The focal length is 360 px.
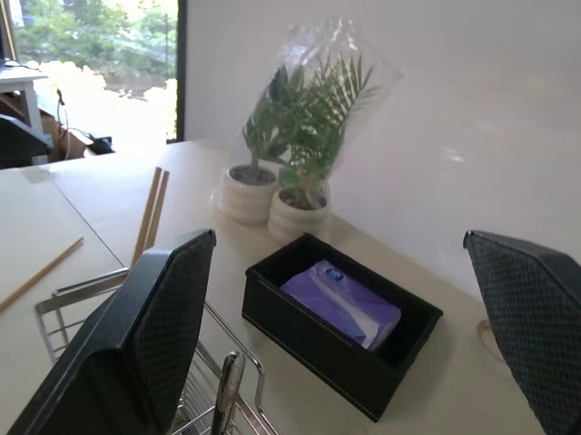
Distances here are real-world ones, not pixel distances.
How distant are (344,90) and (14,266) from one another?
1.644 feet

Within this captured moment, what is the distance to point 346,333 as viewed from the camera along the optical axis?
0.384 metres

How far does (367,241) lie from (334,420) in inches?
13.65

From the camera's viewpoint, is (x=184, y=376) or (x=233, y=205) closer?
(x=184, y=376)

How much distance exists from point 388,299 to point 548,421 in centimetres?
39.2

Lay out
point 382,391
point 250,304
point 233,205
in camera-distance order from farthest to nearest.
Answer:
point 233,205, point 250,304, point 382,391

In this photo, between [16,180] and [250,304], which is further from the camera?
[16,180]

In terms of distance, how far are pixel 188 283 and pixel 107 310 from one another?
20mm

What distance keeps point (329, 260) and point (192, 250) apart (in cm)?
42.0

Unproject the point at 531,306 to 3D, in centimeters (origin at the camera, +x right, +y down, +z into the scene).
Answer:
(4.9, 1.8, 7.2)

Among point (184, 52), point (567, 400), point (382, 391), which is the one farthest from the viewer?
point (184, 52)

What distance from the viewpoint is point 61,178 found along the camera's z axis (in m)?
0.661

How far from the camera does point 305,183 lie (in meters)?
0.582

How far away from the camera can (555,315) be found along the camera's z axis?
6.6cm

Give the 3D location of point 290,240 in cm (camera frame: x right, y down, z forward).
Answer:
(0.5, 3.9, 59.4)

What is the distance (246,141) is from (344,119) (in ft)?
0.557

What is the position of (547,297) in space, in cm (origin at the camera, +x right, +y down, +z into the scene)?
(5.0, 1.5, 6.8)

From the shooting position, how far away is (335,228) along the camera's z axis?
66.9cm

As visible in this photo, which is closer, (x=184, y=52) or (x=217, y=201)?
(x=217, y=201)

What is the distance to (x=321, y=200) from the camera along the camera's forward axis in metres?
0.619

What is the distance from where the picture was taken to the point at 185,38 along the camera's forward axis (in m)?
1.073

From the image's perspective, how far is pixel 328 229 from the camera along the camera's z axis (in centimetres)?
65.1

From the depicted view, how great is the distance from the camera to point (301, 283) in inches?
17.41
